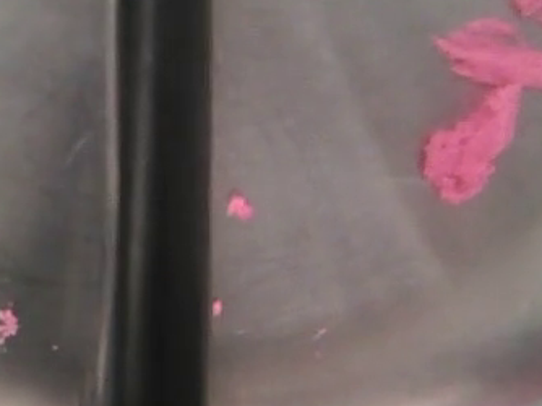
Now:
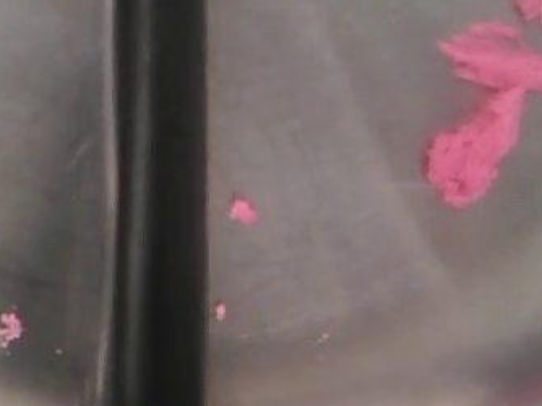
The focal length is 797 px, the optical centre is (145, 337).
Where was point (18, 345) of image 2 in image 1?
[15, 341]
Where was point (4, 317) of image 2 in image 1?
[0, 314]
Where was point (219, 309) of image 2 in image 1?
[216, 305]
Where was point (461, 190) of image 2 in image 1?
[458, 187]
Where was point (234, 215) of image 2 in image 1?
[231, 211]
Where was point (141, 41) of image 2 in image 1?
[137, 40]
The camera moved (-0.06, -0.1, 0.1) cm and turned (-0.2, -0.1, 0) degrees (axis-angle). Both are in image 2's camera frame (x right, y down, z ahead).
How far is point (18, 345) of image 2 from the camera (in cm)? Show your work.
In image 1: (15, 341)
Lens distortion: small
With the camera's turn undone = (15, 341) rotated by (0.2, 0.1, 0) degrees = (16, 338)
Shift in y = 338 - 345 = -7 px, too small to triangulate
Depth ≈ 14.1 cm
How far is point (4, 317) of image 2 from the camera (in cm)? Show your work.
In image 1: (0, 314)
Lens distortion: small
With the camera's turn undone = (0, 314) rotated by (0.2, 0.1, 0) degrees = (1, 311)
Shift in y = 311 - 317 = -6 px, too small to triangulate
Depth ≈ 14.0 cm
